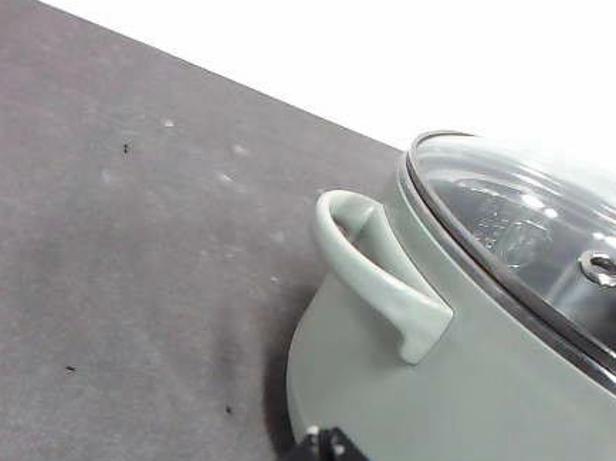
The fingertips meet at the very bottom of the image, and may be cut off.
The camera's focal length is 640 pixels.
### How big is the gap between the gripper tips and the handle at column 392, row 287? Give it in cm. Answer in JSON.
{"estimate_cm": 9.6}

